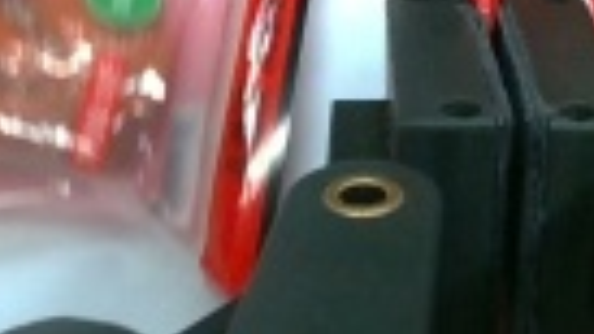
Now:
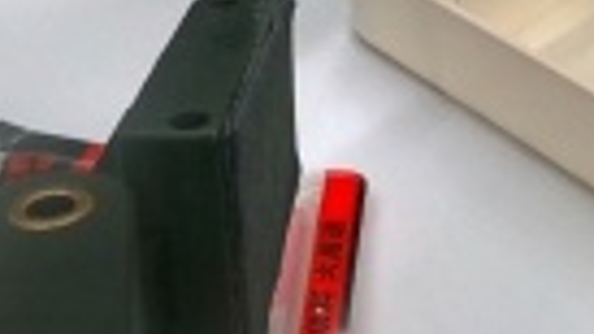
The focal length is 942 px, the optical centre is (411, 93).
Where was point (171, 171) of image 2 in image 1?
on the gripper
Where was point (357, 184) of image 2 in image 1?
out of view
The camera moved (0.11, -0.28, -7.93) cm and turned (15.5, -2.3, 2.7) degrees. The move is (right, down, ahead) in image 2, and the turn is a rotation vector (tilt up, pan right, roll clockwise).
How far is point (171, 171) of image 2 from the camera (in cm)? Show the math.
Match in image 1: it moves with the camera, so can't triangulate
Depth: about 7.8 cm
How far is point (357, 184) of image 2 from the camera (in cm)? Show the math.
Match in image 1: out of view, so can't triangulate
Depth: about 32.7 cm
